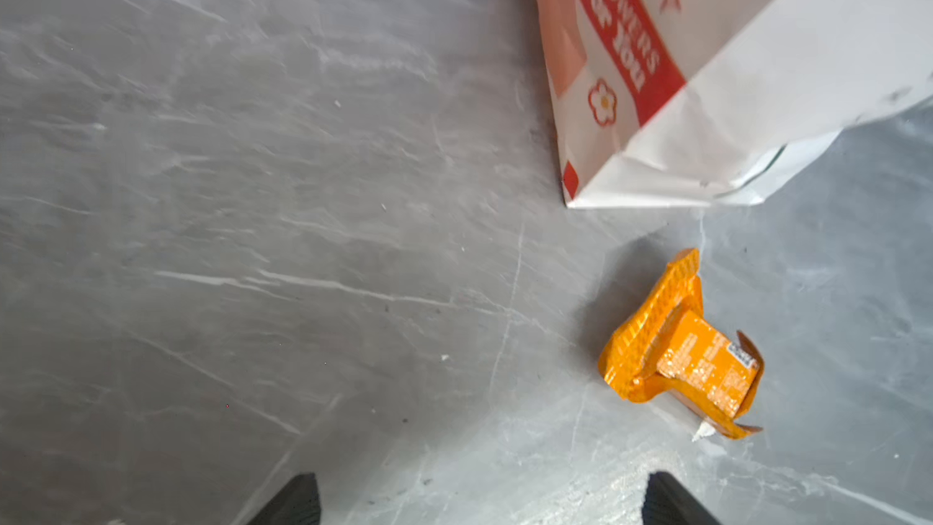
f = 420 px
> Test item: indicate whether the orange-yellow snack packet at (665,351) is located left or right of the gripper.
right
> After a 4 cm push forward along its pointing axis, is the end effector still shy of the orange-yellow snack packet at (665,351)? Yes or no?
yes
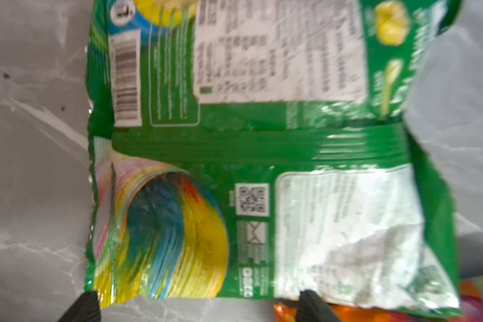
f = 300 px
> Test item: indicate whether the large green packet at (270,186) is located left or right of the gripper.
right
> After a 7 cm push forward along its pointing axis, is the end effector still shy of the large green packet at (270,186)? Yes or no?
no
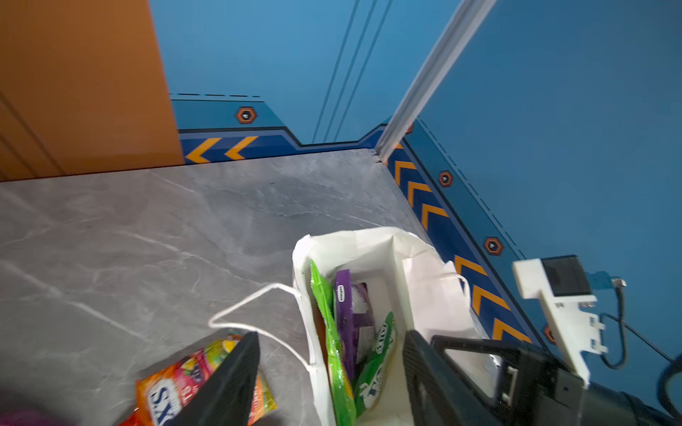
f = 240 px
> Test item: indicate whether the small green packet at (370,379) is located left or right of the gripper.
right
> After a 22 cm push forward along its pointing axis, is the end effector still shy of the small green packet at (370,379)? Yes or no?
no
